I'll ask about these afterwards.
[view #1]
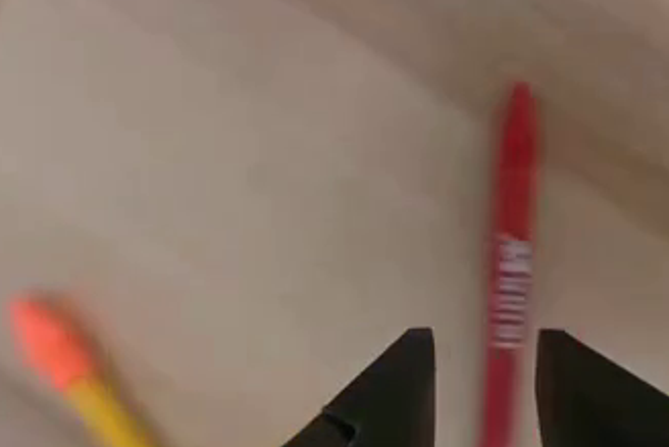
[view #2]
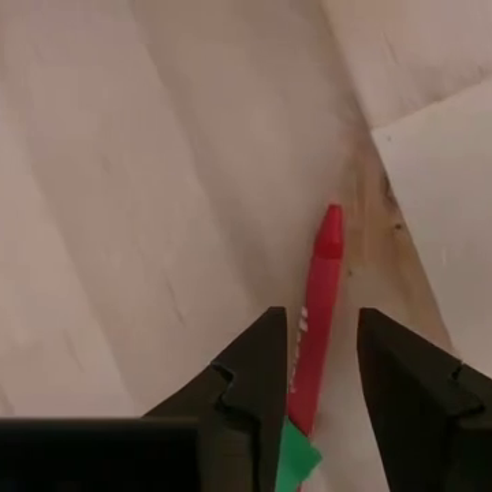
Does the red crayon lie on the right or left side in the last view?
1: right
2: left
1: right
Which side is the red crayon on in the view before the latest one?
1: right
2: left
1: right
